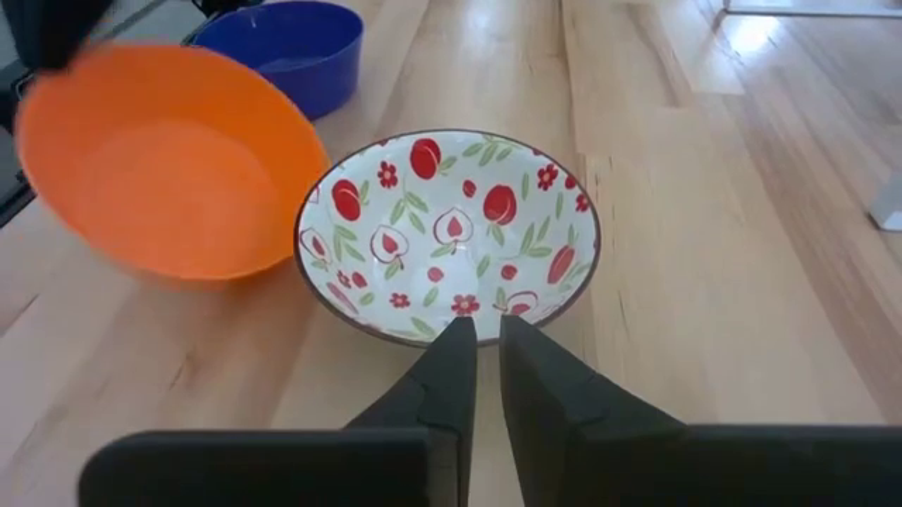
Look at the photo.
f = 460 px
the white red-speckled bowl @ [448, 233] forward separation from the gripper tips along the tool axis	128 millimeters
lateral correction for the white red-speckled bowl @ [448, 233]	left
